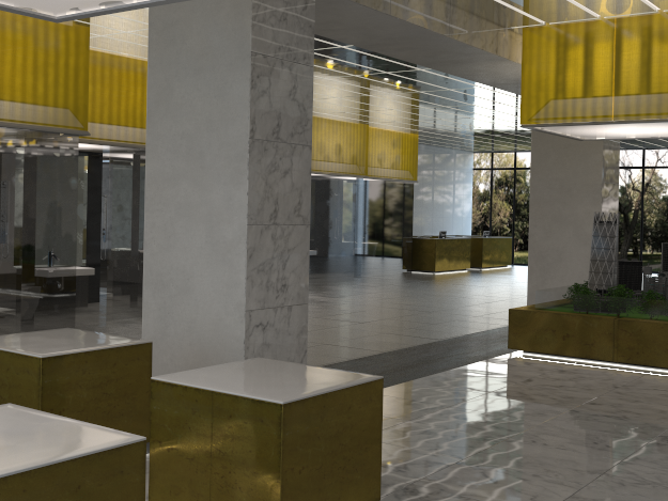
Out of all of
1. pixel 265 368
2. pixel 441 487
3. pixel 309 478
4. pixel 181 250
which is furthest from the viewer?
pixel 181 250

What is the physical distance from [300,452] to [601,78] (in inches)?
454

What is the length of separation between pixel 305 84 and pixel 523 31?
6933 millimetres

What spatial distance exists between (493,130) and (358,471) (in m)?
31.5

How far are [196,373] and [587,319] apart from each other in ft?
35.7

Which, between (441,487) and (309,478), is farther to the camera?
(441,487)

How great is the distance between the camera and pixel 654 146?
45587 millimetres

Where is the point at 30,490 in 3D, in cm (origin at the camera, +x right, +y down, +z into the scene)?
(-159, 127, 463)

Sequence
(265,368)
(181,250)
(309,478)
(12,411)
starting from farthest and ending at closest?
1. (181,250)
2. (265,368)
3. (309,478)
4. (12,411)

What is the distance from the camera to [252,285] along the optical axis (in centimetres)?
1071

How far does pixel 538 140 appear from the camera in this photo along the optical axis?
23.1 metres

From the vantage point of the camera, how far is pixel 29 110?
50.2 feet

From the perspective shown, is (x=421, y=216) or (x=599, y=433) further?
(x=421, y=216)

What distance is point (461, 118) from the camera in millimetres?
32935

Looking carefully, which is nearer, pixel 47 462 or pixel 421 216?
pixel 47 462

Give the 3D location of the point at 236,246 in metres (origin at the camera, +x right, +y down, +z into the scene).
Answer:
(-1.14, -0.05, 10.65)

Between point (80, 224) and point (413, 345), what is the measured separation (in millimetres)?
8662

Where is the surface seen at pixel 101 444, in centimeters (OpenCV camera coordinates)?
(-134, 113, 515)

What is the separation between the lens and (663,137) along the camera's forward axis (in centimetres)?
1925

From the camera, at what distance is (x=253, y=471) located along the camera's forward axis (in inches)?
268

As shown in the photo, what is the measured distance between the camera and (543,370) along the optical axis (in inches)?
635

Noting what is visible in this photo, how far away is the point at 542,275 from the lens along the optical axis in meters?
23.2

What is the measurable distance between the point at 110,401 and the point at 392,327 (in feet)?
41.5
